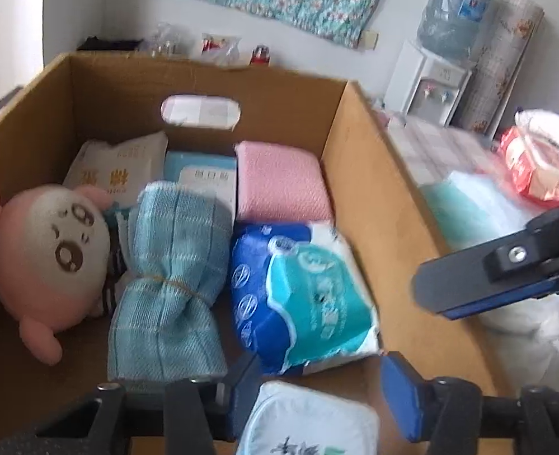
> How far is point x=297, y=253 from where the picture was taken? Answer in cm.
27.7
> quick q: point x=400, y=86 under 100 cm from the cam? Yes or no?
no
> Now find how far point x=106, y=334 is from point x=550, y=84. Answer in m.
2.358
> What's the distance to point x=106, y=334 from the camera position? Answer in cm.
25.1
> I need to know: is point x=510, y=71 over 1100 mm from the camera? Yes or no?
yes
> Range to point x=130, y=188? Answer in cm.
32.3
